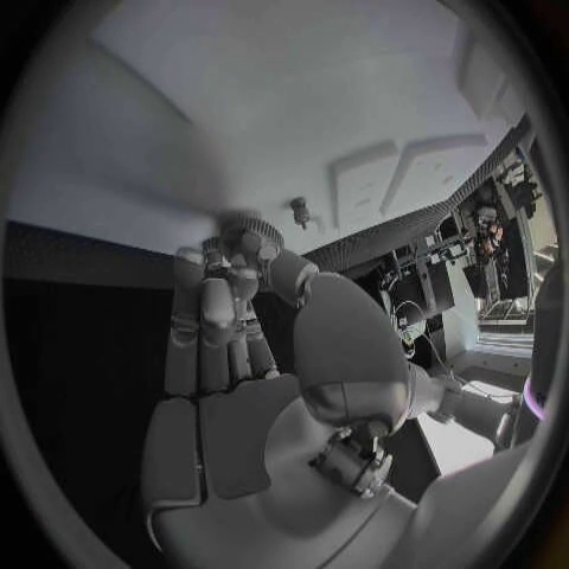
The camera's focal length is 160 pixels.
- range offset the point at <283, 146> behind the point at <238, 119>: 20mm.
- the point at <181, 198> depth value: 87mm.
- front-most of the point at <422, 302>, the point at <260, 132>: The point at <260, 132>.
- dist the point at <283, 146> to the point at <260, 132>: 16mm.
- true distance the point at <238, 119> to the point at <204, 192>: 47mm.
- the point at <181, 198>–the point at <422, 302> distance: 1385mm.
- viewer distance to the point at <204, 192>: 90mm.
